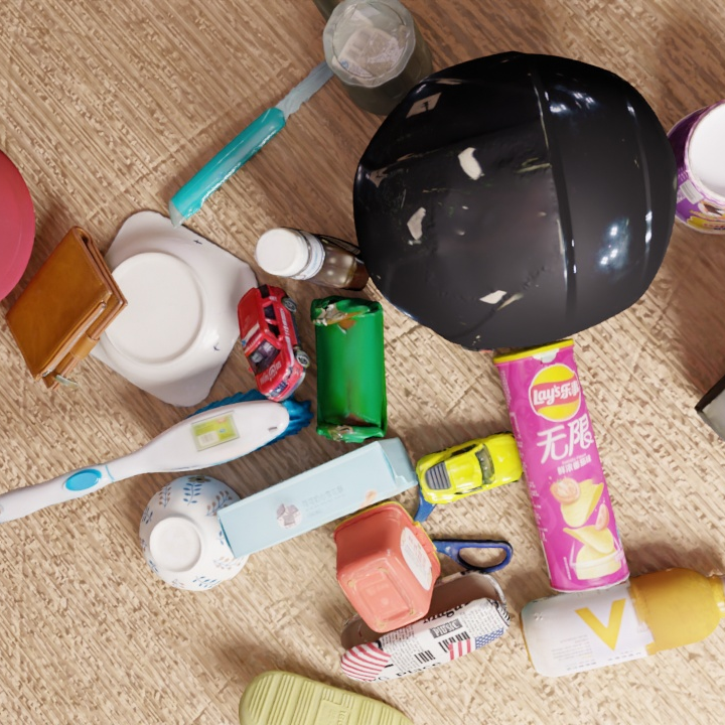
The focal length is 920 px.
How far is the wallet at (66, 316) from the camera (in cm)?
89.9
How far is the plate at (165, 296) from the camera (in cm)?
90.1
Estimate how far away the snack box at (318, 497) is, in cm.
84.8
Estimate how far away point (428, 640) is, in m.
0.800
